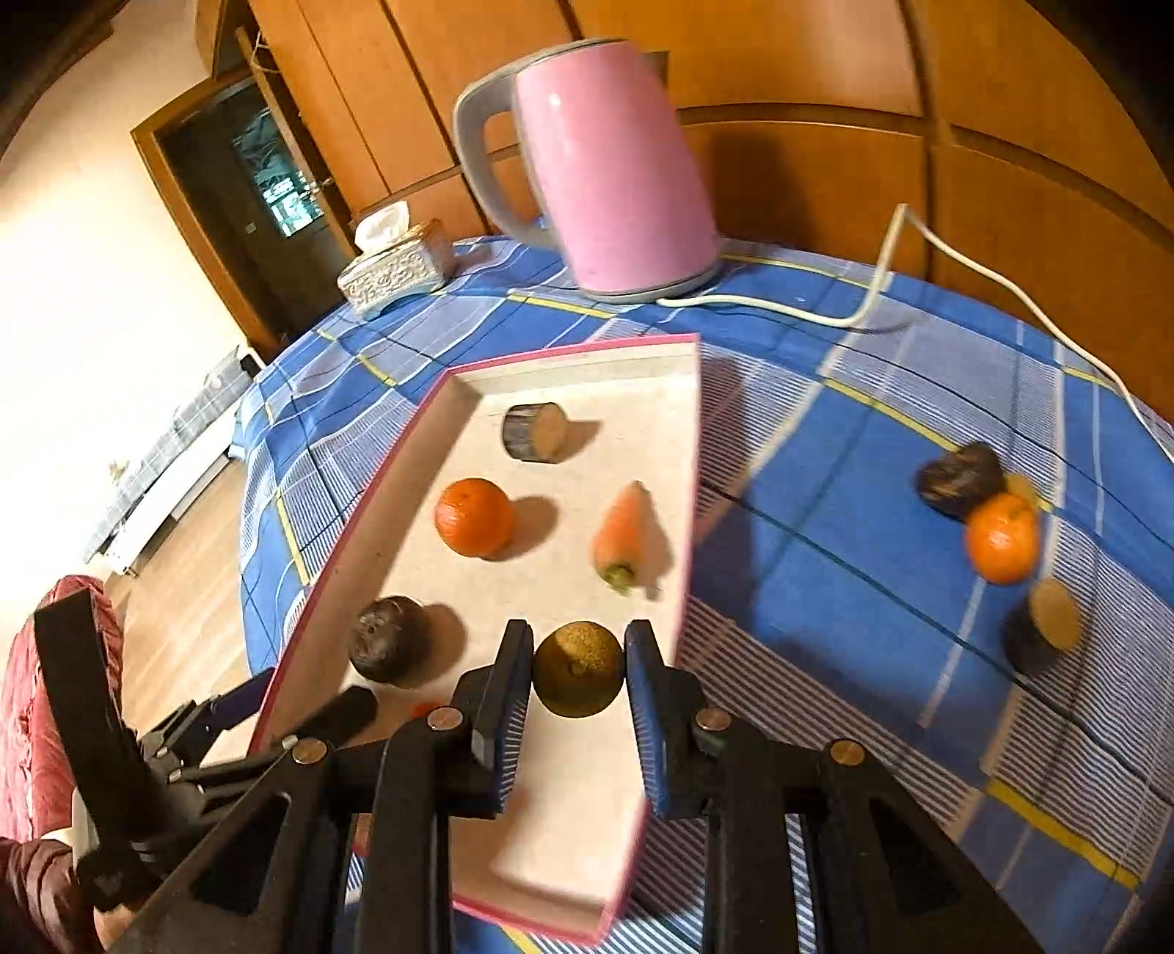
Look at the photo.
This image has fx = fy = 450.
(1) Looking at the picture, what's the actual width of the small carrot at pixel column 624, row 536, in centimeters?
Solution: About 2.3 cm
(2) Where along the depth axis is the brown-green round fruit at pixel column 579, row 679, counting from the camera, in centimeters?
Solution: About 10.4 cm
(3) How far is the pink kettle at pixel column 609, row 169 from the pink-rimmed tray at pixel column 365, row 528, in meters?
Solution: About 0.311 m
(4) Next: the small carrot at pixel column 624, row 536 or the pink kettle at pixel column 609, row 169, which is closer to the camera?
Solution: The small carrot
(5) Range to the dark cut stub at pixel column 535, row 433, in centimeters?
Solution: About 24.2 cm
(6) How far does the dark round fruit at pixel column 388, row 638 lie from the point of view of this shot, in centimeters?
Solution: About 18.2 cm
